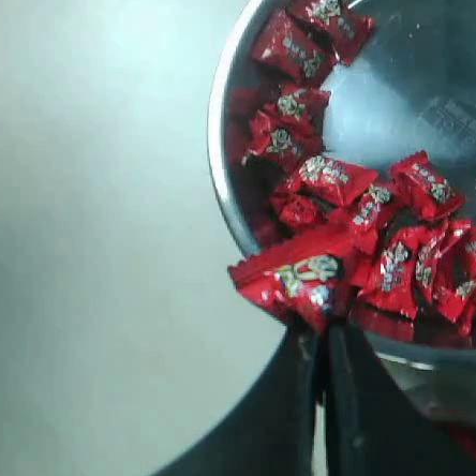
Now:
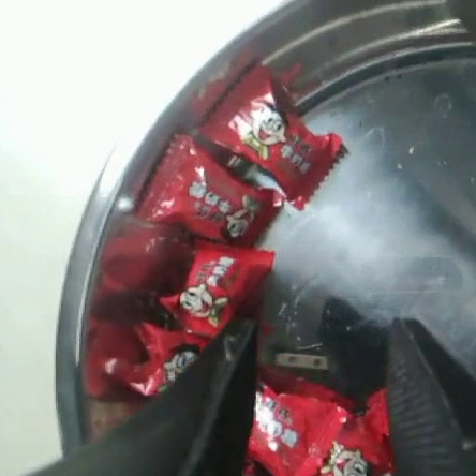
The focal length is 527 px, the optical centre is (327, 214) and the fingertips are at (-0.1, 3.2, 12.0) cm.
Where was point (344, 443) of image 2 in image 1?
[376, 183]
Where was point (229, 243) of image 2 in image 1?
[304, 82]
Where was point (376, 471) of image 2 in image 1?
[396, 196]
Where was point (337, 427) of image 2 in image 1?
[372, 177]
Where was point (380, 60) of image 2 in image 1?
out of view
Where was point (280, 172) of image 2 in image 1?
[336, 34]
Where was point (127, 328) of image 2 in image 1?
[245, 124]
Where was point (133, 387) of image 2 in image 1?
[250, 153]
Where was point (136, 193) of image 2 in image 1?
[252, 41]
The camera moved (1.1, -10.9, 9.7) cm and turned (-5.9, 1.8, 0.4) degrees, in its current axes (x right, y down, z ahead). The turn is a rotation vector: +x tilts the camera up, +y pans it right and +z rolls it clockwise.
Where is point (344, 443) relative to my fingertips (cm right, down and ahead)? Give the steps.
In image 1: (376, 183)
Lens distortion: small
With the camera's turn undone = (376, 183) rotated by (5.9, -1.8, -0.4) degrees = (359, 128)
Shift in y = 128 - 443 = -315 px
Pixels from centre = 128 - 214 = -86 px
Depth = (focal length * move down - pixels from centre * move ahead) / shift = (527 * (-10.9) - (-86) * 9.7) / (-315) = (-5744.3 - (-834.2)) / (-315) = -4910.1 / (-315) = 15.6 cm
Right of the camera = (x - centre x) * depth / focal length = (344 - 327) * 15.6 / 527 = 0.5 cm
Down from the camera = (y - centre y) * depth / focal length = (443 - 214) * 15.6 / 527 = 6.8 cm
Offset = (right, down, depth) - fingertips = (0.5, 6.8, 15.6) - (-0.1, 3.2, 12.0) = (0.6, 3.6, 3.6) cm
Would the fingertips close on that exact spot? no
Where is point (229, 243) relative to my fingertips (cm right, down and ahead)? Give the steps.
In image 1: (304, 82)
Lens distortion: small
With the camera's turn undone = (304, 82) rotated by (5.9, -1.8, -0.4) degrees = (285, 22)
Shift in y = 22 - 243 = -221 px
Pixels from centre = 22 - 214 = -192 px
Depth = (focal length * move down - pixels from centre * move ahead) / shift = (527 * (-10.9) - (-192) * 9.7) / (-221) = (-5744.3 - (-1862.4)) / (-221) = -3881.9 / (-221) = 17.6 cm
Right of the camera = (x - centre x) * depth / focal length = (229 - 327) * 17.6 / 527 = -3.3 cm
Down from the camera = (y - centre y) * depth / focal length = (243 - 214) * 17.6 / 527 = 1.0 cm
Offset = (right, down, depth) - fingertips = (-3.3, 1.0, 17.6) - (-0.1, 3.2, 12.0) = (-3.2, -2.2, 5.6) cm
Would the fingertips close on that exact spot? no
